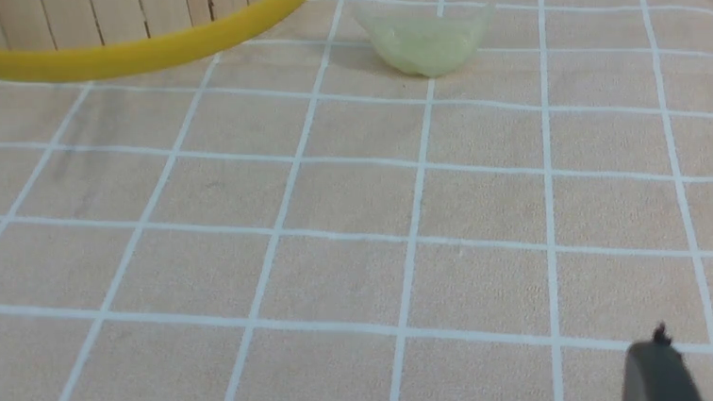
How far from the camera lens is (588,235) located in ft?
0.977

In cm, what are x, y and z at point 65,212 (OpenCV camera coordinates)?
(-10.6, 0.4, 32.1)

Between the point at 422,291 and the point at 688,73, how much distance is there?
170 millimetres

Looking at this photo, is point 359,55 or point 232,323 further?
point 359,55

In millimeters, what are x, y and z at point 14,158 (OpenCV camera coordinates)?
(-134, -17, 347)

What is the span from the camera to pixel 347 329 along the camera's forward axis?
0.274 m

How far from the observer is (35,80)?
15.09 inches

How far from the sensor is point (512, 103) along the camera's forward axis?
35.6cm

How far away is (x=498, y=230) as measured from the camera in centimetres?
30.2

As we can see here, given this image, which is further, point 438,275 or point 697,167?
point 697,167

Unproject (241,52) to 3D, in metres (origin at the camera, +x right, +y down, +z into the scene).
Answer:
(-0.052, -0.067, 0.394)

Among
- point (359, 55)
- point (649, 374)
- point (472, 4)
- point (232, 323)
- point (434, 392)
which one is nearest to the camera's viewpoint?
point (649, 374)

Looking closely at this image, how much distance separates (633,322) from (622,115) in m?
0.109

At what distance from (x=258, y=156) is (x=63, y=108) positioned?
0.299 feet

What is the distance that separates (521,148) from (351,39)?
4.21 inches

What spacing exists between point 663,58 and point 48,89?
10.58 inches

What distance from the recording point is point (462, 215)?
1.014 ft

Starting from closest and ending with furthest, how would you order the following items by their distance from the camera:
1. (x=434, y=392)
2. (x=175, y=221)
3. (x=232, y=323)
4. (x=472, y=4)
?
(x=434, y=392) < (x=232, y=323) < (x=175, y=221) < (x=472, y=4)

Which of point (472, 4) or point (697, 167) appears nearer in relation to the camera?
point (697, 167)

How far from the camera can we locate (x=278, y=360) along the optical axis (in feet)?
0.876

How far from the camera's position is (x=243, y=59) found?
0.389 meters

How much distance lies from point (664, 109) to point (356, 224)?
14.0cm

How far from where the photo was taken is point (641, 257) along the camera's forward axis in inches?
11.36
